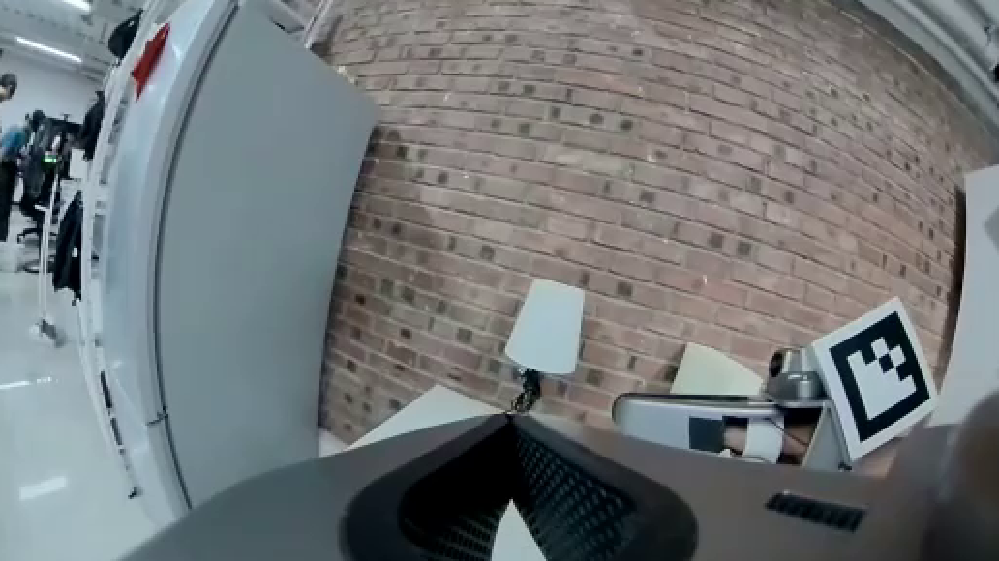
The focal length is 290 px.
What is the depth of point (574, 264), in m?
0.73
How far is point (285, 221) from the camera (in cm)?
58.8
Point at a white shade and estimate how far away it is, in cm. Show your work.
Position in the image: (544, 341)
Opposite edges: (537, 369), (564, 287)
Span in the image = √((564 − 537)² + (369 − 287)²) = 86 px
Physical span ≈ 17.4 cm
Distance = focal length × physical span ÷ span in the image = 290 × 17.4 ÷ 86 = 58.7 cm
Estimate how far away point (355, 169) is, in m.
0.76
